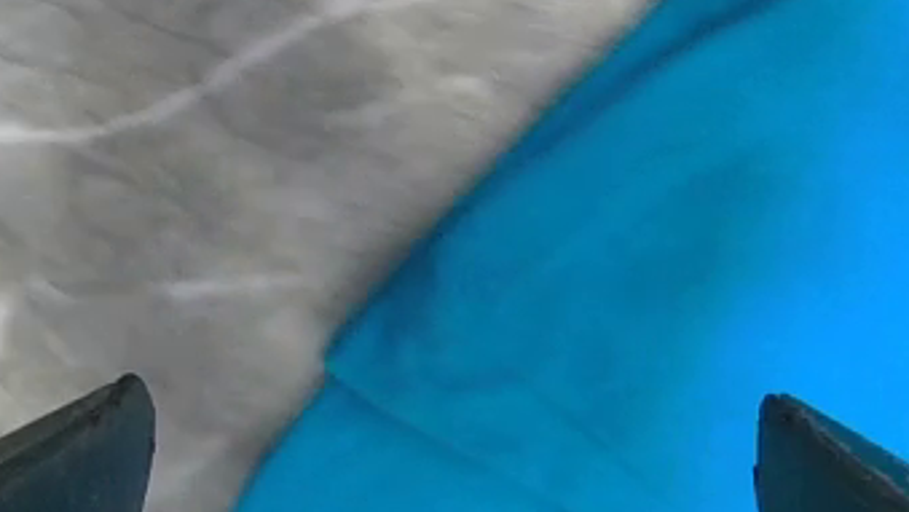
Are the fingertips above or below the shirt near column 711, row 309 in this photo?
Below
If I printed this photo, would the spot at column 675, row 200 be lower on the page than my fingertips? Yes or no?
No
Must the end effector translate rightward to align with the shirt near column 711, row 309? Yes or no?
Yes
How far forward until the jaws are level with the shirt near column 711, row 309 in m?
~0.047 meters
